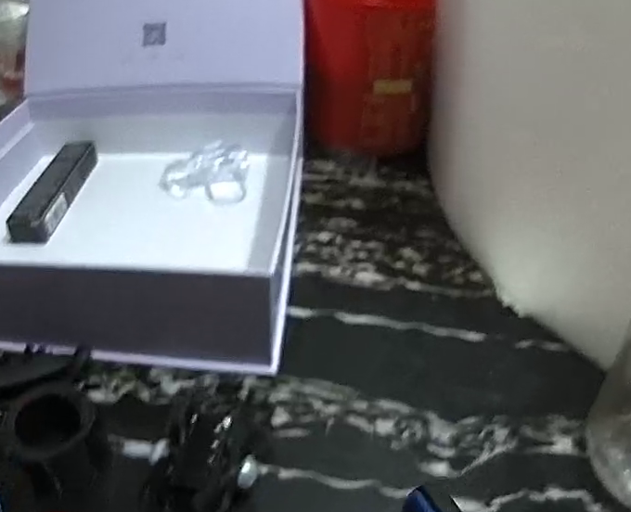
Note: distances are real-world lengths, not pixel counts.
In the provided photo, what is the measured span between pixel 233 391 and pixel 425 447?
3.58 inches

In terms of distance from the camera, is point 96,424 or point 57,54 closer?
point 96,424

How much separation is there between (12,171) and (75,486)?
0.28 meters

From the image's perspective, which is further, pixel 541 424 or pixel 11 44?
pixel 11 44

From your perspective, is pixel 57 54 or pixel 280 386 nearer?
pixel 280 386

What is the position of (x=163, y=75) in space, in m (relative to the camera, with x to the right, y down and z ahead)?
(-0.109, -0.138, 0.406)

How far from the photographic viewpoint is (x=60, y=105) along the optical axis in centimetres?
41.3

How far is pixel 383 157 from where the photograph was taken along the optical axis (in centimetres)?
44.9

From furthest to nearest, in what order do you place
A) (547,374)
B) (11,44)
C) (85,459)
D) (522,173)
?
(11,44)
(522,173)
(547,374)
(85,459)

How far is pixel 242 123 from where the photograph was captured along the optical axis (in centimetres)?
42.3

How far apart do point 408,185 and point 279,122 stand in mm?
106

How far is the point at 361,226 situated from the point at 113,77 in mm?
219

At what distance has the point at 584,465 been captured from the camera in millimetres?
229

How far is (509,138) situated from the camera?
0.987 feet

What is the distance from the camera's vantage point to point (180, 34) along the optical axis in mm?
401

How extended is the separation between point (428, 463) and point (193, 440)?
0.10 m

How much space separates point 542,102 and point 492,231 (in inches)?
3.44

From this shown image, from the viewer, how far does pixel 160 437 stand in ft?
0.76

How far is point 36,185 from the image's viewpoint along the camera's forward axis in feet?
1.19

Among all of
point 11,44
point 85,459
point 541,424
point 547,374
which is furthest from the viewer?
point 11,44

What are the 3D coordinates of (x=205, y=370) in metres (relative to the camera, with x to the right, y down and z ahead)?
(-0.052, 0.054, 0.263)

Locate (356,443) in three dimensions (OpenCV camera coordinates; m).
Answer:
(0.019, 0.079, 0.235)

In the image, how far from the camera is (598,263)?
26.3cm
